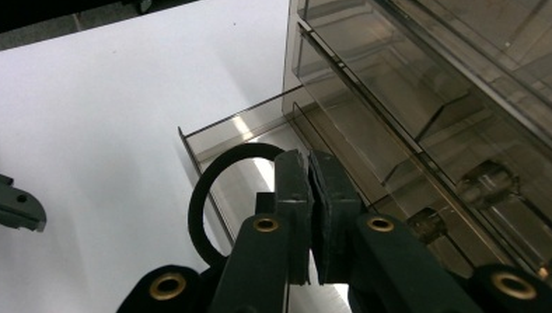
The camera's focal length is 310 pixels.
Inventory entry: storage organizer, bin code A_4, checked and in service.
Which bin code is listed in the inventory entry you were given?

The bin code listed is A_4.

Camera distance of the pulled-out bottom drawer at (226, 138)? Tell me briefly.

The depth is 17.7 cm.

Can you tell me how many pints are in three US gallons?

There are 24 US pints in three US gallons.

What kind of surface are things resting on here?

They are resting on a smooth white surface, like a tabletop.

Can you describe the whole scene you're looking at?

My dark gripper jaws are at the bottom of the view, with a black ring beside them. Behind them is a clear, smoky-tinted plastic drawer unit with one drawer pulled out. It all sits on a white surface, and part of another dark object shows at the left edge.

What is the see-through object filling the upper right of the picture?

It is a tinted, transparent plastic drawer unit.

